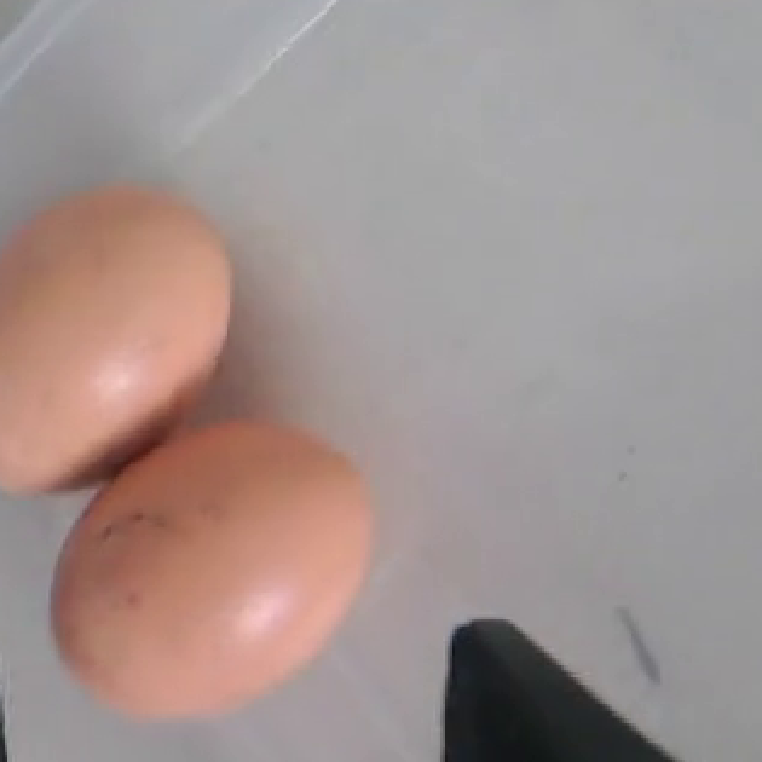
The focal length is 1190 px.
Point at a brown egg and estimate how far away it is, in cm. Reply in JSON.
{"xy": [214, 567], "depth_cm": 17.3}
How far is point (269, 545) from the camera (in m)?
0.174
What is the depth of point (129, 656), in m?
0.177
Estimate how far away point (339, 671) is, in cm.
21.7
